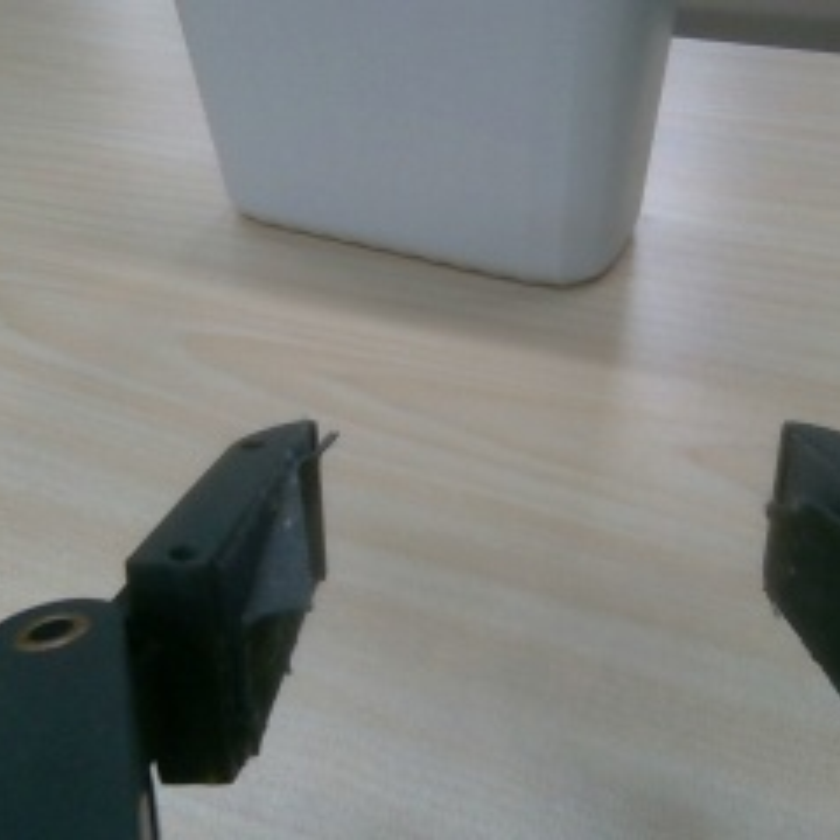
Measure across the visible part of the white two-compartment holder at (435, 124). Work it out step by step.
Real size ≈ 14.2 cm
Edge pixels: (215, 141), (649, 141)
Apparent size = 649 − 215 = 434 px
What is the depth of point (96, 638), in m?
0.06
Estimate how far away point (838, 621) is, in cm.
8.3
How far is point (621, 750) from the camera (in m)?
0.14
